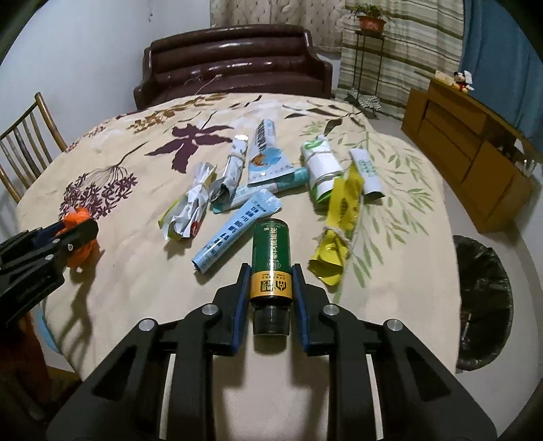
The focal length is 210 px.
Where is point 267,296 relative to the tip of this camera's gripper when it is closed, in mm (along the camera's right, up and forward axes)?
(-3, -3, -28)

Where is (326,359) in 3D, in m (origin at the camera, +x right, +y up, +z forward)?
(0.031, -0.081, 0.097)

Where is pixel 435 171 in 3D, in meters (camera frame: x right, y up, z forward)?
(0.248, 0.073, 0.240)

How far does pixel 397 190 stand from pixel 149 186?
26.5 centimetres

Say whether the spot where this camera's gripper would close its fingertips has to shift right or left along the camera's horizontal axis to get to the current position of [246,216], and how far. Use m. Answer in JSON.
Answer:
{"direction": "left", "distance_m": 0.019}

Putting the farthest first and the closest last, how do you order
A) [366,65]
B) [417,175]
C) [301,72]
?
[301,72], [366,65], [417,175]

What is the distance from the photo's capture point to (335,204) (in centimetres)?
15.0

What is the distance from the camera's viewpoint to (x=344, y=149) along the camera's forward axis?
9.54 inches

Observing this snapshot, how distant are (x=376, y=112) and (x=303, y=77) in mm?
933

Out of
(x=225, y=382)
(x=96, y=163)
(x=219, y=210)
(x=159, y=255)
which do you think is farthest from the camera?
(x=96, y=163)

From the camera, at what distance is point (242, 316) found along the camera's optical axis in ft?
0.264

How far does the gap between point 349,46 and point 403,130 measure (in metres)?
1.185

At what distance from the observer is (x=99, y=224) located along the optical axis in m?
0.165

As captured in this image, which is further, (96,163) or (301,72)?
(301,72)

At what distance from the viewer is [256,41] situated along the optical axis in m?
1.702

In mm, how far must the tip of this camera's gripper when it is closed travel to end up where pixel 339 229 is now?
55

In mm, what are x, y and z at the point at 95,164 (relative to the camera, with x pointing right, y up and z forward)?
(-296, 93, 251)

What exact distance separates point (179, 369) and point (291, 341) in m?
0.077

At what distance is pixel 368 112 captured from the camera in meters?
1.915

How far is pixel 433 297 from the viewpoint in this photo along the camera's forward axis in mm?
113

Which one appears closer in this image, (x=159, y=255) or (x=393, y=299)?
(x=393, y=299)

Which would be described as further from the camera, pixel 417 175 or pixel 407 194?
pixel 417 175

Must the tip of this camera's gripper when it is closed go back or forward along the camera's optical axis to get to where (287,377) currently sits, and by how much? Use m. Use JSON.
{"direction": "back", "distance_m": 0.038}

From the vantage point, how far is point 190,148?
0.248 m

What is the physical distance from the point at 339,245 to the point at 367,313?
5.0cm

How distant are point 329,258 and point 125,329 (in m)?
0.149

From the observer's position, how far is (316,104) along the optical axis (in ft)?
1.308
